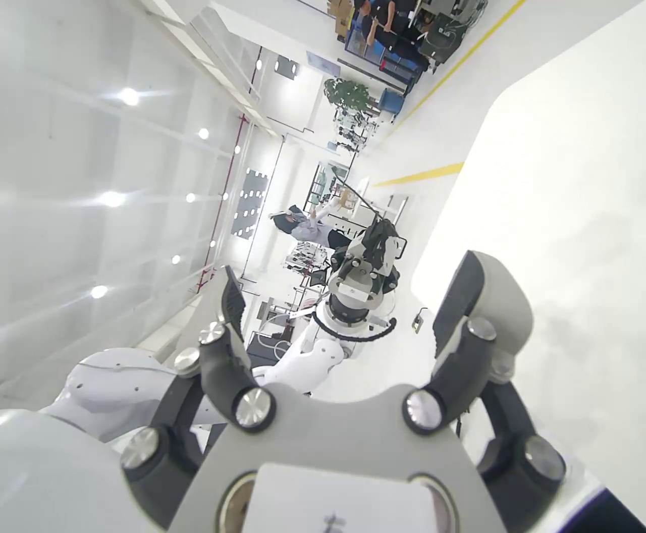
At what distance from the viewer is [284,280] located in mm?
7432

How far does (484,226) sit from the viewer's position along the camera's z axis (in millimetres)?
481

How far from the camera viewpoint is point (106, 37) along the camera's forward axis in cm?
353.0

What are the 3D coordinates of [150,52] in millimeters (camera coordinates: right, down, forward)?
(-3588, -3668, 4187)

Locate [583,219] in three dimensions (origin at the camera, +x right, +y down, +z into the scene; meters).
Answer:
(0.329, -0.041, 0.307)

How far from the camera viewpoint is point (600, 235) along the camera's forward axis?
0.282 meters

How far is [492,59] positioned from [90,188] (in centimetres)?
600.6

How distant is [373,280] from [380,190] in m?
4.338

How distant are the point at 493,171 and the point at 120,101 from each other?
600.3 cm

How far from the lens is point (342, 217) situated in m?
3.743

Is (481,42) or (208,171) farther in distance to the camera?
(208,171)

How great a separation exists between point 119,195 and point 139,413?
18.737 feet

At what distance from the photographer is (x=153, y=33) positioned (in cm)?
414.2

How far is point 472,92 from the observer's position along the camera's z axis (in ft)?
7.273

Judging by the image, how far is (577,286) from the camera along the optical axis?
28.9cm

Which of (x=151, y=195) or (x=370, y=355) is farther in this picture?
(x=151, y=195)

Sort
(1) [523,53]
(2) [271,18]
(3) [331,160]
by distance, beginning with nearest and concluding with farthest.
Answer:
(1) [523,53] → (2) [271,18] → (3) [331,160]

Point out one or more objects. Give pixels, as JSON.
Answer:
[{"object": "zip tie", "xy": [356, 194]}]
